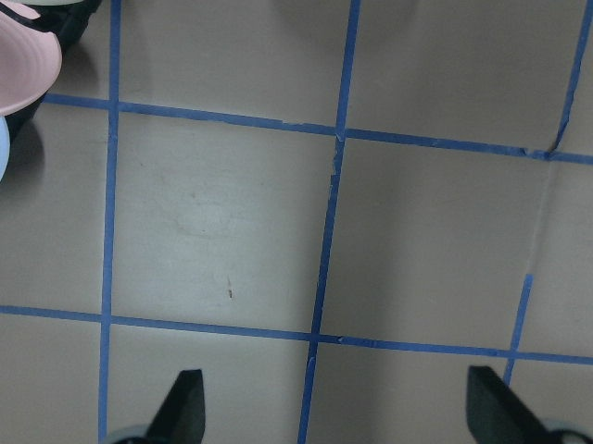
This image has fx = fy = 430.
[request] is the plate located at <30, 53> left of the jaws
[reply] Yes
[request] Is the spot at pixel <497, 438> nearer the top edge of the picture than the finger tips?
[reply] No
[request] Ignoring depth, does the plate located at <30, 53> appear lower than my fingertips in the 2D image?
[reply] No
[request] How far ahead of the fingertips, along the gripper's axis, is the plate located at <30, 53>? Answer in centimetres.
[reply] 26.0 cm
